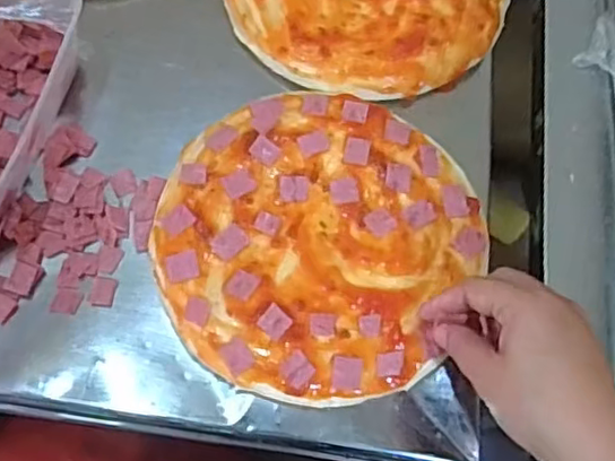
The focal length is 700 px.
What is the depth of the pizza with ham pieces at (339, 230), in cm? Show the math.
Edge pixels: (149, 249), (489, 249)
Real span: about 21.0 cm
Apparent span = 489 - 149 = 340 px
Distance = focal length * real span / apparent span = 700 * 21.0 / 340 = 43.2 cm
